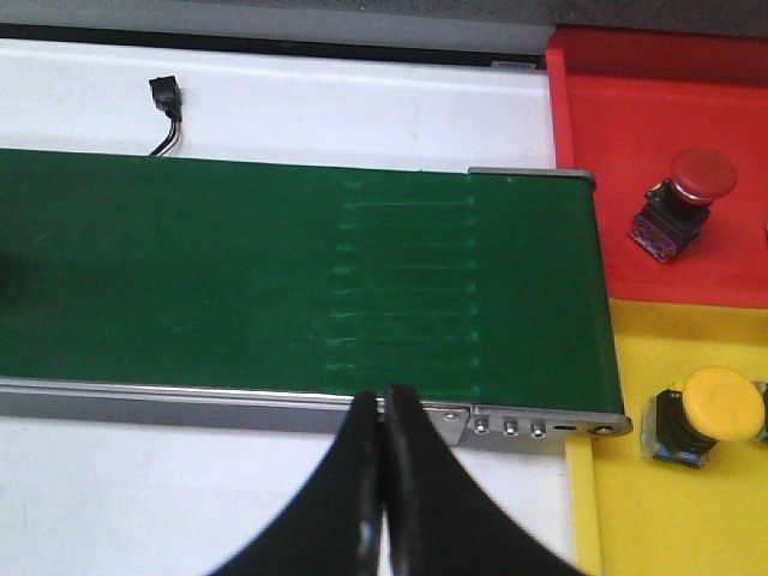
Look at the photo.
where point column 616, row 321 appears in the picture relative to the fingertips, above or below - above
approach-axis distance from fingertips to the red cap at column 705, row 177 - 25.5 centimetres
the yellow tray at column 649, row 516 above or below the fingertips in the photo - below
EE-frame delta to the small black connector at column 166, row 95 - left 17.7 centimetres, up 3.8 centimetres and forward 39.7 centimetres
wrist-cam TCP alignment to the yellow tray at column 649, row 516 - right 14.5 centimetres and down 17.1 centimetres
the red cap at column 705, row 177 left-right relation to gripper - right
